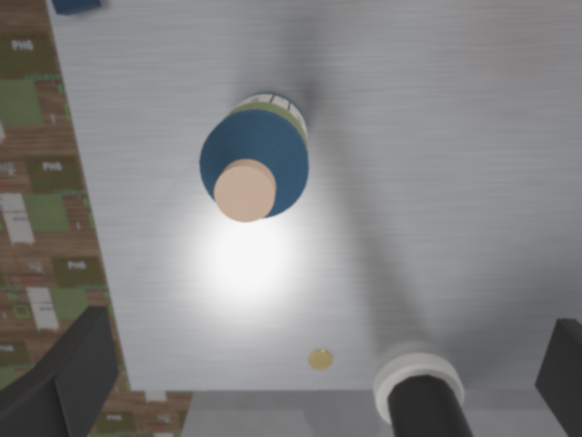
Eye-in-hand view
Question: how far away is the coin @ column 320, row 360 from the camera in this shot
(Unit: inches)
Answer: 17.4

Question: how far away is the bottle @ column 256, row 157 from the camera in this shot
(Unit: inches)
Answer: 8.8

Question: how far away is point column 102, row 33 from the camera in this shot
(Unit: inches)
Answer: 13.0

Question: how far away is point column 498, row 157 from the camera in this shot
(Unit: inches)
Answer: 14.2

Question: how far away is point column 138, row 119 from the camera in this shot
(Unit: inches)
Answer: 14.0

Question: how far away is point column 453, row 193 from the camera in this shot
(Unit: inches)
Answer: 14.7

